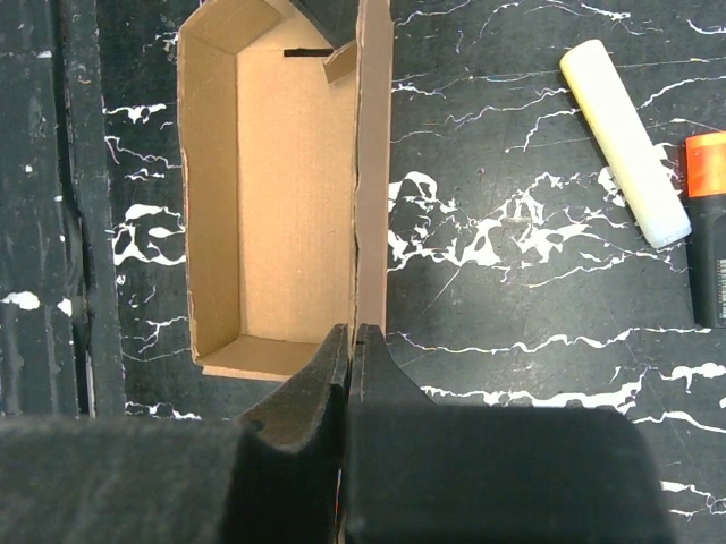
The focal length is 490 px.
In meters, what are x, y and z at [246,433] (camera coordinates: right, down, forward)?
(-0.009, 0.012, 0.038)

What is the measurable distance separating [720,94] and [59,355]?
44.7 cm

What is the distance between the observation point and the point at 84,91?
1.090ft

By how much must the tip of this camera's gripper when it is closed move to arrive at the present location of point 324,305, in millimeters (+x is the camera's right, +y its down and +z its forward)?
(-20, 1, 150)

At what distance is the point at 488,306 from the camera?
0.29 m

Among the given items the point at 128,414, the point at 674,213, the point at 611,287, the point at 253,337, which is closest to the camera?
the point at 674,213

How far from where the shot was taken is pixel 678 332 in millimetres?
273

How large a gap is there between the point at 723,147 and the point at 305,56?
0.756ft

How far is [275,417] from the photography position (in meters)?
0.08

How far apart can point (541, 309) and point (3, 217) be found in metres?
0.37

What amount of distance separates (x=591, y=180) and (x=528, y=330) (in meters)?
0.09

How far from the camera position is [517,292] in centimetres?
28.8

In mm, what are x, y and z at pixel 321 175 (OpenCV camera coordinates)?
(-24, -56, 288)

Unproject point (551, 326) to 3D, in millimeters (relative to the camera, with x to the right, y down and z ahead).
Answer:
(111, 32, 285)

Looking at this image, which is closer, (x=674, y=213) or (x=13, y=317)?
(x=674, y=213)

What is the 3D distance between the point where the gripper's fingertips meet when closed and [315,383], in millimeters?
55

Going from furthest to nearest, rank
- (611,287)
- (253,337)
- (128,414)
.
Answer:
(128,414) > (253,337) > (611,287)

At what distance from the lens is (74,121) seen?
1.101 ft

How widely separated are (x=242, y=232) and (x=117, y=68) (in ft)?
0.46

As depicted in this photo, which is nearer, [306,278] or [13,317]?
[306,278]

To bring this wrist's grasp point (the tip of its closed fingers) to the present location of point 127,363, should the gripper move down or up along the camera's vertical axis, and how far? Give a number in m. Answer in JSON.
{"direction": "down", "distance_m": 0.043}

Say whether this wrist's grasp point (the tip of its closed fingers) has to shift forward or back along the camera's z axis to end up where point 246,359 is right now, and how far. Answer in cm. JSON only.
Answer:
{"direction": "forward", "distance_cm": 13.0}

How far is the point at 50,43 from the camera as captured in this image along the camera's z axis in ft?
1.10

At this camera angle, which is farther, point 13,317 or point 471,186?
point 13,317

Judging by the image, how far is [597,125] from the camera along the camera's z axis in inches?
10.34

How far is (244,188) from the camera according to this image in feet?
0.98

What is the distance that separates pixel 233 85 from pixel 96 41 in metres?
0.12
